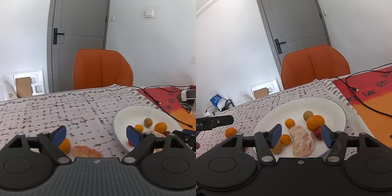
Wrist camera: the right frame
Is the white plate located at (x=327, y=105) less than 20 in away from where the picture was taken?
Answer:
Yep
How much distance separates the camera from pixel (x=282, y=77) in inches?
Answer:
27.8 in
Between pixel (x=214, y=43) and pixel (x=376, y=110), which is further from where the shot was taken?
Answer:
Pixel (x=214, y=43)
